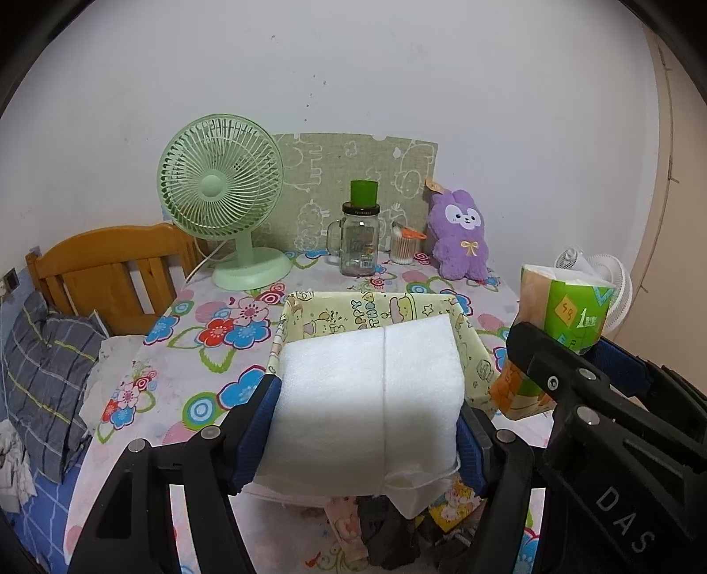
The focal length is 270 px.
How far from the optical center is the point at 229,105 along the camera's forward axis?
426 millimetres

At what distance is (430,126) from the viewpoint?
0.503 m

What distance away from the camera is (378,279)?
540 mm

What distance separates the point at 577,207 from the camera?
0.624 metres

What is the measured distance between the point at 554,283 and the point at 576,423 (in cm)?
6.2

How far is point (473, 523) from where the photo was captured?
0.532 feet

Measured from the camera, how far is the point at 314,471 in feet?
0.281

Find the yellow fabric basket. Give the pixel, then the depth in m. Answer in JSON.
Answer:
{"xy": [475, 353], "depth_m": 0.241}

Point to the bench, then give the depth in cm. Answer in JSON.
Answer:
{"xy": [186, 379], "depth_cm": 29.7}

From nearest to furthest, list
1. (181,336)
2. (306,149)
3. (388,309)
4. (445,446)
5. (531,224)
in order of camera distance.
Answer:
(445,446) → (388,309) → (181,336) → (306,149) → (531,224)

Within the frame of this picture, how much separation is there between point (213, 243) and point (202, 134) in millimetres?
360

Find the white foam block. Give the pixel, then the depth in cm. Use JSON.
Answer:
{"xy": [369, 393], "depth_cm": 9.3}

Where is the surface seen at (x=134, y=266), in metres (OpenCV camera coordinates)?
(-0.639, -0.122, 0.585)

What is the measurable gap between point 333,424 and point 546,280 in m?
0.097

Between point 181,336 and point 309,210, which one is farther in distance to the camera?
point 309,210

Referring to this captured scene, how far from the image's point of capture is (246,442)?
2.83 inches

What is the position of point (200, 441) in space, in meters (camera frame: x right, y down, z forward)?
(-0.048, 0.041, 0.066)

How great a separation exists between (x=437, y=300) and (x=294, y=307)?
0.163m

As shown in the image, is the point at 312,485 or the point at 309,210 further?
the point at 309,210

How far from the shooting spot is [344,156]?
21.03 inches
